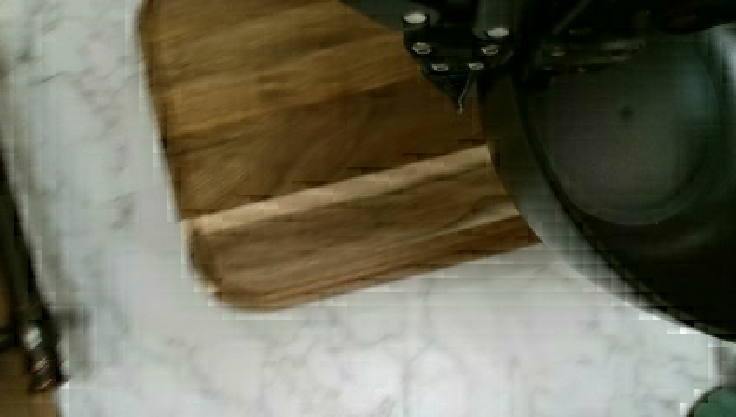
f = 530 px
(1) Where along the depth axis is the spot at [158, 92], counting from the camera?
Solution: About 45.4 centimeters.
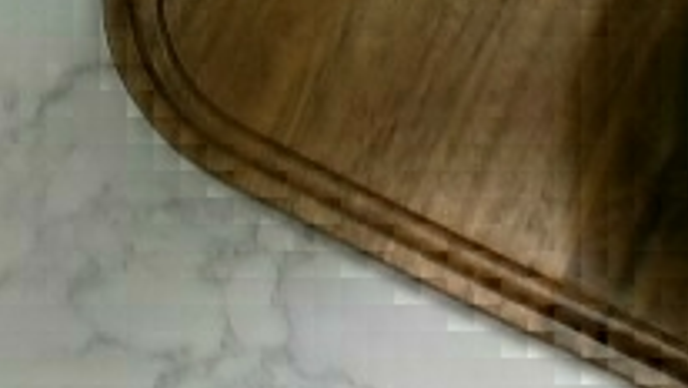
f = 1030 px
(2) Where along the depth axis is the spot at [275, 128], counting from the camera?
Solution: About 28.4 centimeters.
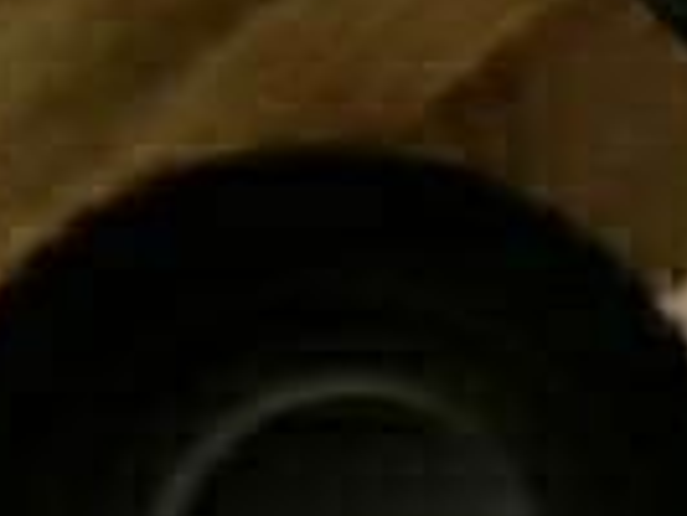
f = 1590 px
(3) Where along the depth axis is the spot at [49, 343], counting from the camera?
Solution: About 33.3 centimeters.
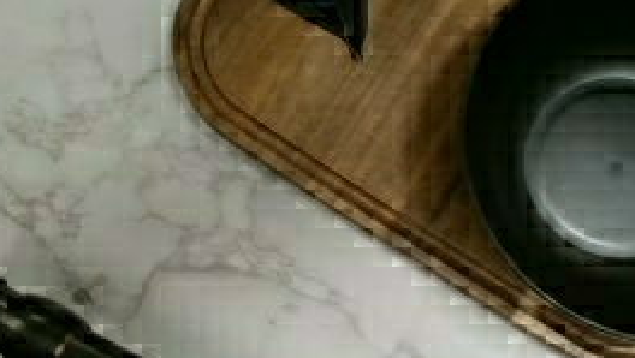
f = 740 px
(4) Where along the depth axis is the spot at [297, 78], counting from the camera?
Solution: About 37.8 centimeters.
